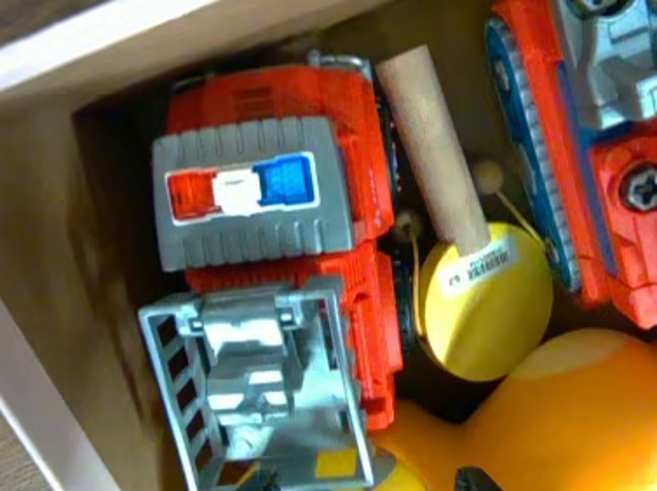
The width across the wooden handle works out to 1.4 cm.
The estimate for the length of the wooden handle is 5.6 cm.
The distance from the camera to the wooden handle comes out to 14.6 cm.
